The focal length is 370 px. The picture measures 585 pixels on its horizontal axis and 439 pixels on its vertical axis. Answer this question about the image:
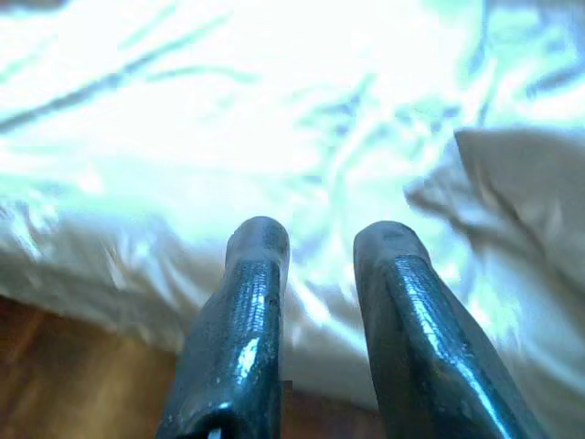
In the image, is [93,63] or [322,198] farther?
[93,63]

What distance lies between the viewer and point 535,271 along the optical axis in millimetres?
296

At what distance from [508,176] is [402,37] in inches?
8.75

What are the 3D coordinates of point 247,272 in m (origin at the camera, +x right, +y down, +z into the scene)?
(-0.010, 0.010, 0.069)

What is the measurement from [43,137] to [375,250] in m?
0.40

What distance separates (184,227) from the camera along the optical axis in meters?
0.33

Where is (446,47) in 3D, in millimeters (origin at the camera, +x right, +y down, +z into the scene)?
(168, -195, 420)

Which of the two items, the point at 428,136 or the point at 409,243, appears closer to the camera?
the point at 409,243

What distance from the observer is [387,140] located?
36.0 cm

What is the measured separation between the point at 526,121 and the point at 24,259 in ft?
1.47

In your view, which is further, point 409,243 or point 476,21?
point 476,21

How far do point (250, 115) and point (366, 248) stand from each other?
1.029ft

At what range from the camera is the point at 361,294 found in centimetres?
9.3

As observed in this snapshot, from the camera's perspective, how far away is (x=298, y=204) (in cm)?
33.2

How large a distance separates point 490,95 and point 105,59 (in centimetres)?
41.8

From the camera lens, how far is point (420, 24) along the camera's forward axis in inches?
17.29

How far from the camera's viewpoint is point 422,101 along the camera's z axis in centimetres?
37.8

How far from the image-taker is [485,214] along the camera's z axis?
1.035 feet

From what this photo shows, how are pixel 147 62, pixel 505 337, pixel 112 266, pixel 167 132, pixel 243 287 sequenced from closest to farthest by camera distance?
pixel 243 287 < pixel 505 337 < pixel 112 266 < pixel 167 132 < pixel 147 62

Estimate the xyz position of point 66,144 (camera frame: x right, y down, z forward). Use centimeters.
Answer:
(-22.8, -7.3, 36.0)

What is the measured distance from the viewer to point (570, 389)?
26.9cm

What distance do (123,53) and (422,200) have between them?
36.1 centimetres

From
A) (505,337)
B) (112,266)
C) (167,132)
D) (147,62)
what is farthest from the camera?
(147,62)
